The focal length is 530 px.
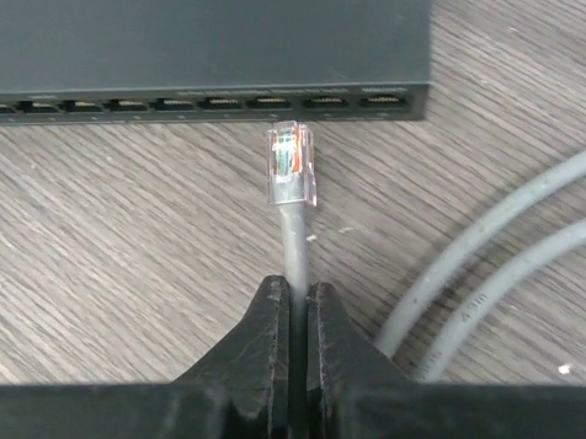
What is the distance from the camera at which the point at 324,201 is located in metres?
0.157

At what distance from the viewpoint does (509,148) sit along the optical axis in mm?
152

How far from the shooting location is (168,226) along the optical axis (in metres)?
0.163

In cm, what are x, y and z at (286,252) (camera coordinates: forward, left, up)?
(13.3, 0.1, -0.8)

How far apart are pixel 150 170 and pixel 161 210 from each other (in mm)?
14

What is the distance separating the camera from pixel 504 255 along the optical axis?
0.477ft

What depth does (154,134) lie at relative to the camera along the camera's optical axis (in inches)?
6.73

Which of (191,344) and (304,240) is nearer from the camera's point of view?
(304,240)

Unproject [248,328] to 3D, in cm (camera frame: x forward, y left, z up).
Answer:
(10.5, 0.9, -2.2)

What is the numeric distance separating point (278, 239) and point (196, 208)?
28mm

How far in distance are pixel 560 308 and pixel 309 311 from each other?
2.83 inches

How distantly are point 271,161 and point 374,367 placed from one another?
2.55 inches

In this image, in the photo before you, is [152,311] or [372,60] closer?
[372,60]

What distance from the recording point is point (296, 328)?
4.17 inches

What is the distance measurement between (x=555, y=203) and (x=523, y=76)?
0.129ft

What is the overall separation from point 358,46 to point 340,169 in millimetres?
36

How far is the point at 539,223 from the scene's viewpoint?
146mm

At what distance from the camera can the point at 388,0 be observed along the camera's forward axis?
0.462 ft

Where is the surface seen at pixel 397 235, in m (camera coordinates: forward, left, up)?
(0.152, -0.030, -0.005)

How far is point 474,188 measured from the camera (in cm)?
15.1

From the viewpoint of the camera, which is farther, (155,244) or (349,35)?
(155,244)
